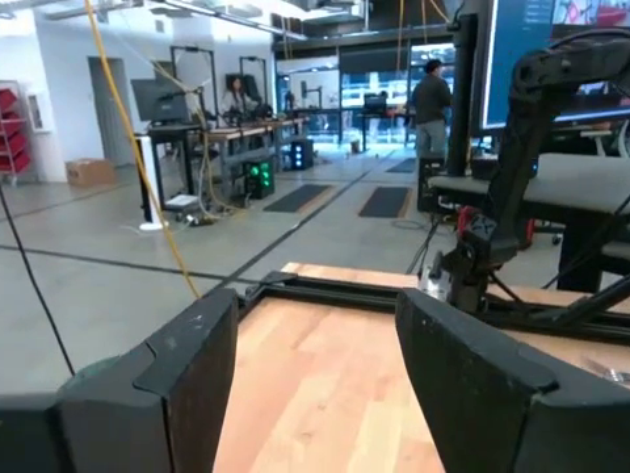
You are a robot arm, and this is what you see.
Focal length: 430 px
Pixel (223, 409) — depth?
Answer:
It's about 8.9 cm away.
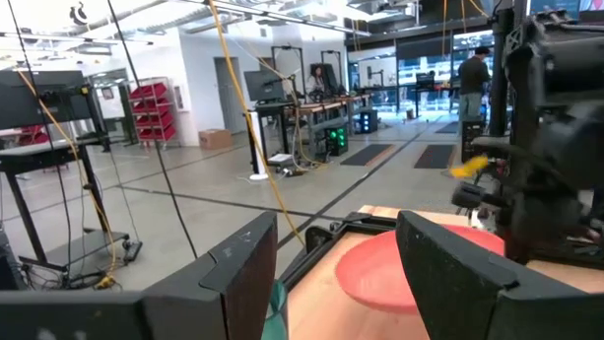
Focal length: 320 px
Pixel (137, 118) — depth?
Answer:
It's about 651.0 cm away.
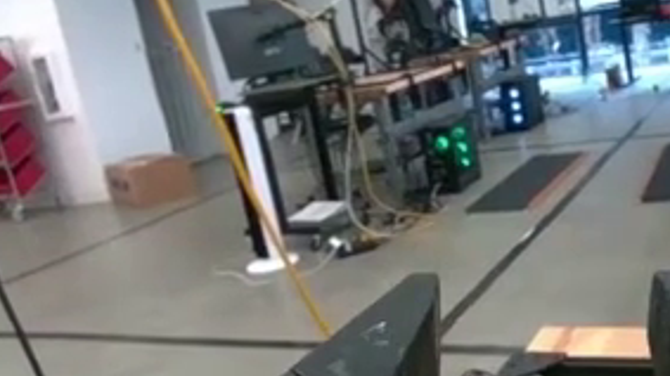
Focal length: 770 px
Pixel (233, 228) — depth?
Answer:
It's about 547.0 cm away.
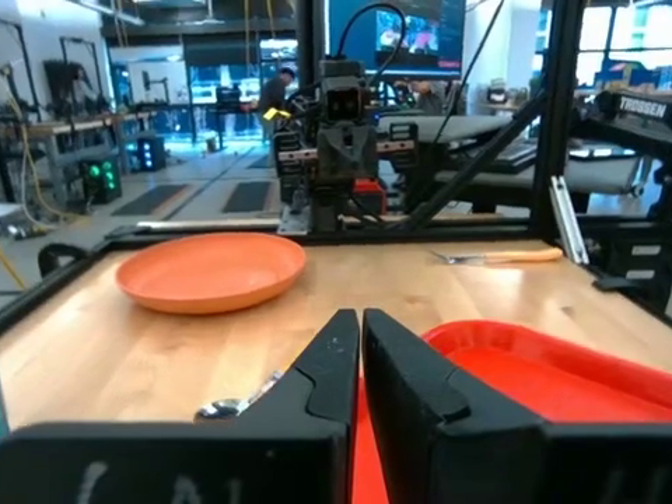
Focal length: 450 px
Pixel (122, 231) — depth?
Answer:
It's about 80.1 cm away.
